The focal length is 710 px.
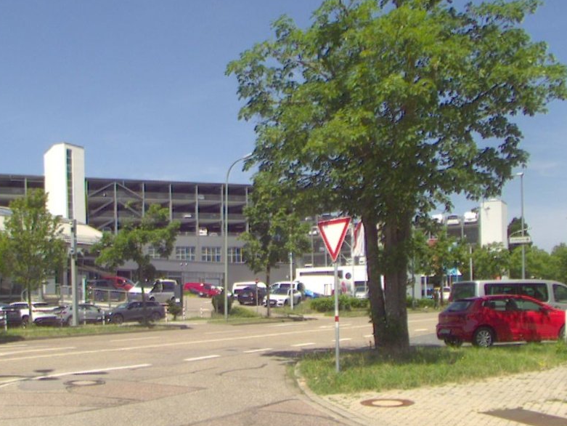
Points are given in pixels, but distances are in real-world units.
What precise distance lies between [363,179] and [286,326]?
23.4 meters

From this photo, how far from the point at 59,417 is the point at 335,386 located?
16.5ft

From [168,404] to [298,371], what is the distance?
4426mm

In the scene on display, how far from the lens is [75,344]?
959 inches

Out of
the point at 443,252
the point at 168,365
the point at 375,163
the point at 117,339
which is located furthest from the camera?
the point at 443,252

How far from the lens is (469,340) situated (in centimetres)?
1974

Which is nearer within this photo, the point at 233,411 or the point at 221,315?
the point at 233,411

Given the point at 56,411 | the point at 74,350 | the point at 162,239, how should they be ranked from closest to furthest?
the point at 56,411, the point at 74,350, the point at 162,239

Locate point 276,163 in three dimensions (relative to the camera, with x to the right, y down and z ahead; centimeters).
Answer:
(-20, -106, 1674)

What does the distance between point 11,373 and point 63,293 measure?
3993cm

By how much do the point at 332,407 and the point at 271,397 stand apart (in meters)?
1.30

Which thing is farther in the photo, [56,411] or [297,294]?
[297,294]

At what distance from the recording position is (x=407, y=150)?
13.6m

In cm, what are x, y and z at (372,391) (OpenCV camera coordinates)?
(146, 286, 1193)

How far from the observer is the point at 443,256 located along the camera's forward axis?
6990 cm

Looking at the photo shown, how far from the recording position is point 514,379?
12964 mm

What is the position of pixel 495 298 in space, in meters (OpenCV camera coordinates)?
(5.72, 2.30, 20.33)

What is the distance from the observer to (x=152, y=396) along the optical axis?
37.6 ft

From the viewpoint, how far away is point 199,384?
42.9 feet

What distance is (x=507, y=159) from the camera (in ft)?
55.5

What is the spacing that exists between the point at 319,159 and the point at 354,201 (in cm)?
264

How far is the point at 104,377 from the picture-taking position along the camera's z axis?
14.0 metres

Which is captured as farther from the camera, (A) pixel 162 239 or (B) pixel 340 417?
(A) pixel 162 239
